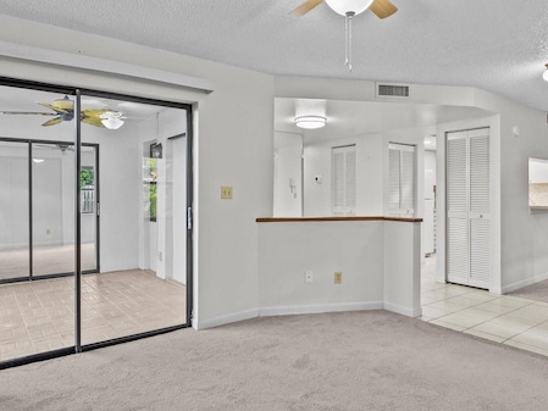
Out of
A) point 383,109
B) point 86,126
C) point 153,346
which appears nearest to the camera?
point 153,346

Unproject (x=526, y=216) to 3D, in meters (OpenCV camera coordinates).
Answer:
(3.35, 0.14, 5.53)

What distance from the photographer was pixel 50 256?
582 centimetres

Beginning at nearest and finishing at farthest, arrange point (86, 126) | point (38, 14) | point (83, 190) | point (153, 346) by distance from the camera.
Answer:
point (38, 14) → point (153, 346) → point (83, 190) → point (86, 126)

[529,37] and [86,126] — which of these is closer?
[529,37]

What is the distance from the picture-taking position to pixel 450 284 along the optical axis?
567 cm

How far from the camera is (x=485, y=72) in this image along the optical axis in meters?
4.05

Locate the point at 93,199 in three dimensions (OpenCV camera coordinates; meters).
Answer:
(-1.91, -0.07, 4.62)

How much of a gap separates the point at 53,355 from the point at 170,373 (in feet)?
3.27

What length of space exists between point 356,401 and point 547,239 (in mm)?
4929

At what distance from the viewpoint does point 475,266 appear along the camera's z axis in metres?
5.42

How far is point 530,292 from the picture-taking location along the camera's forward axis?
5227mm

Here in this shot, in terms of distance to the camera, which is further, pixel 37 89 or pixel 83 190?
pixel 83 190

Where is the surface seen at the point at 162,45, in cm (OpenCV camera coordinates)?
(-88, -127, 341)

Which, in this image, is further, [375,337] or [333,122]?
[333,122]

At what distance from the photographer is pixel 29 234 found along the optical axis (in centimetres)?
575

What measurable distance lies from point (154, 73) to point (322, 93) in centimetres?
171

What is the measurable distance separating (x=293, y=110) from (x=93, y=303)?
120 inches

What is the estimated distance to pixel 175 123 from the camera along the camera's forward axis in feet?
13.8

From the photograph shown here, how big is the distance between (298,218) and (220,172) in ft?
3.16

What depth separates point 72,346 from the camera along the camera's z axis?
11.1ft

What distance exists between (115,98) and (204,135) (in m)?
0.77

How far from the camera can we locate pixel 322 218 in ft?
14.5
